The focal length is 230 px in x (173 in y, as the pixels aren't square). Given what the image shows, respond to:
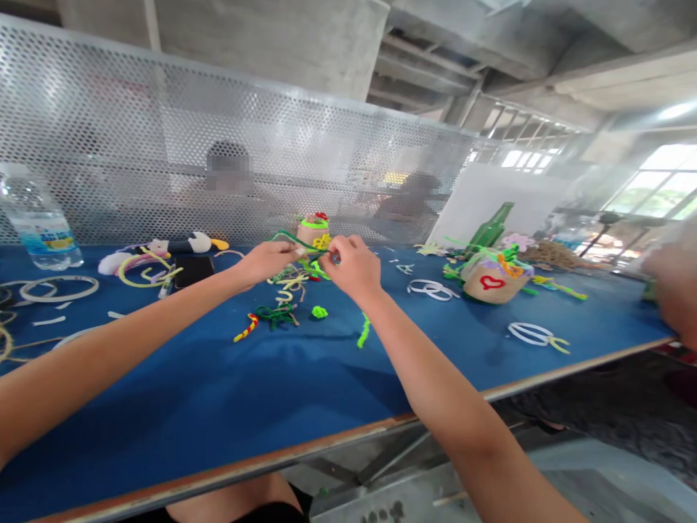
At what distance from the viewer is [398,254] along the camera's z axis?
87.5 centimetres

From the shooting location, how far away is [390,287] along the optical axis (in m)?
0.565

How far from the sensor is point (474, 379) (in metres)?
0.341

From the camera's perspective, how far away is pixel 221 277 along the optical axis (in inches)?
8.89

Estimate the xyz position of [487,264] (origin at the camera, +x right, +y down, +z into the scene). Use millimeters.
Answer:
(296, 9, 567)

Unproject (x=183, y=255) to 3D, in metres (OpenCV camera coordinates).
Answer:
(-0.432, -0.023, 0.539)

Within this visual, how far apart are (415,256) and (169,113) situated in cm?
445.8

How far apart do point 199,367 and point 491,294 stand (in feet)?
1.884

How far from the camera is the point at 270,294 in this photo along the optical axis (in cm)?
42.3

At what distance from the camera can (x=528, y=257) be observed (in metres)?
1.127

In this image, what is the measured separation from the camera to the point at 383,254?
0.836 m

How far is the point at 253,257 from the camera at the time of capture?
10.13 inches

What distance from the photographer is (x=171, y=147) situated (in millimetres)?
3417

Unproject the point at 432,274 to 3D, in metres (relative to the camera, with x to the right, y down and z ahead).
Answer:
(0.235, 0.051, 0.716)

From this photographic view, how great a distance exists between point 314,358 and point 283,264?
17.1 cm
